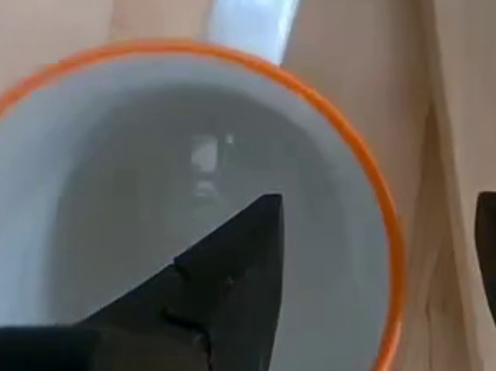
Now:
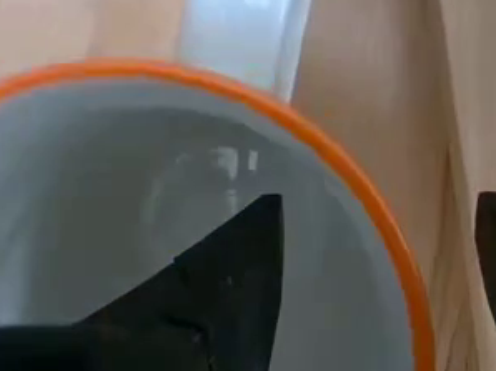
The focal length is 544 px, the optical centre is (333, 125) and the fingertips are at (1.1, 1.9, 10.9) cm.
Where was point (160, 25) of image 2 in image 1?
[176, 0]
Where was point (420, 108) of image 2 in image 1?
[405, 94]
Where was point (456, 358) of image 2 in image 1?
[435, 298]
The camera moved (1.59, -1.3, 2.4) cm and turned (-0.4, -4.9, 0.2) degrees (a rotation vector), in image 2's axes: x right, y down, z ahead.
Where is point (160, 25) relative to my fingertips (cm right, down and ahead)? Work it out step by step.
Same point in image 1: (176, 0)
Lens distortion: small
Without the rotation = (176, 0) rotated by (0.4, 4.9, -0.2) degrees = (225, -1)
Parallax in x = 225 − 160 = 65 px
Pixels from centre = 225 − 333 = -108 px
Depth = (focal length × move right − pixels from centre × move ahead) ÷ parallax = (544 × 1.59 − (-108) × 2.4) ÷ 65 = (864.96 − (-259.2)) ÷ 65 = 1124.16 ÷ 65 = 17.3 cm
Right of the camera = (x − centre x) × depth ÷ focal length = (160 − 333) × 17.3 ÷ 544 = -5.5 cm
Down from the camera = (y − centre y) × depth ÷ focal length = (25 − 125) × 17.3 ÷ 544 = -3.2 cm
From the fingertips = (right, down, depth) − fingertips = (-5.5, -3.2, 17.3) − (1.1, 1.9, 10.9) = (-6.6, -5.1, 6.4) cm
Is that point where the fingertips would close? no
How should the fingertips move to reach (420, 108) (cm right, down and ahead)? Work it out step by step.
Same point in image 1: (405, 94)
Lens distortion: small
Without the rotation = (405, 94) rotated by (0.4, 4.9, -0.2) degrees = (453, 89)
Parallax in x = 453 − 420 = 33 px
Pixels from centre = 453 − 333 = 120 px
Depth = (focal length × move right − pixels from centre × move ahead) ÷ parallax = (544 × 1.59 − 120 × 2.4) ÷ 33 = (864.96 − 288) ÷ 33 = 576.96 ÷ 33 = 17.5 cm
Right of the camera = (x − centre x) × depth ÷ focal length = (420 − 333) × 17.5 ÷ 544 = 2.8 cm
Down from the camera = (y − centre y) × depth ÷ focal length = (108 − 125) × 17.5 ÷ 544 = -0.5 cm
From the fingertips = (right, down, depth) − fingertips = (2.8, -0.5, 17.5) − (1.1, 1.9, 10.9) = (1.7, -2.4, 6.6) cm
Is that point where the fingertips would close? no
